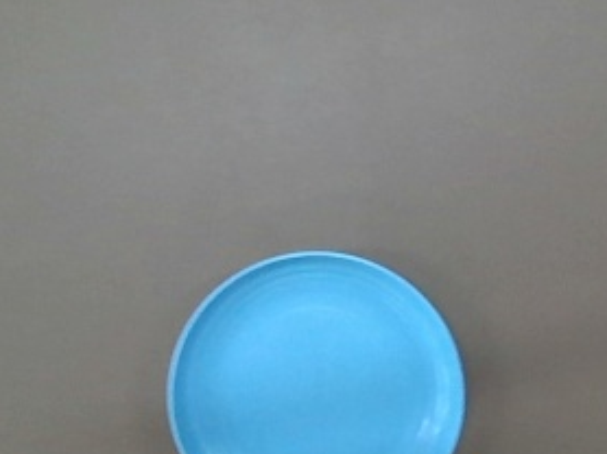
The picture puts the blue plate at pixel column 313, row 396 at a depth of 58 cm.
Judging by eye, pixel column 374, row 404 is 58 cm from the camera.
The camera is separated from pixel column 562, row 228 by 57 cm.
Pixel column 73, row 256 sits 59 cm from the camera.
The camera is separated from pixel column 284, row 267 by 56 cm.
